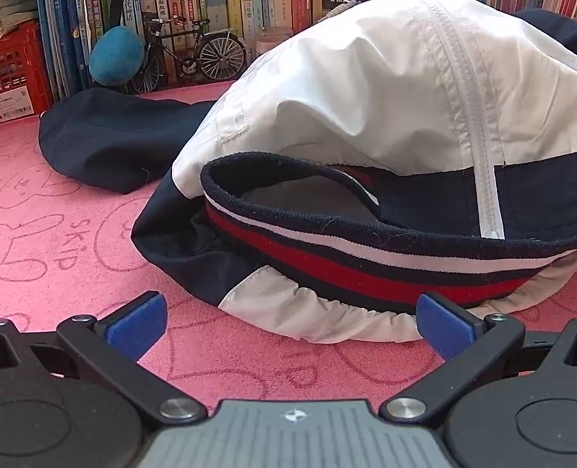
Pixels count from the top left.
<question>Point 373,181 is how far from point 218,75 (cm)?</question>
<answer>35.3 centimeters</answer>
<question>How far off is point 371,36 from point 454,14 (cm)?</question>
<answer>5.5 centimeters</answer>
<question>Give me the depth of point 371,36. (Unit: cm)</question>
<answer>19.7 centimeters</answer>
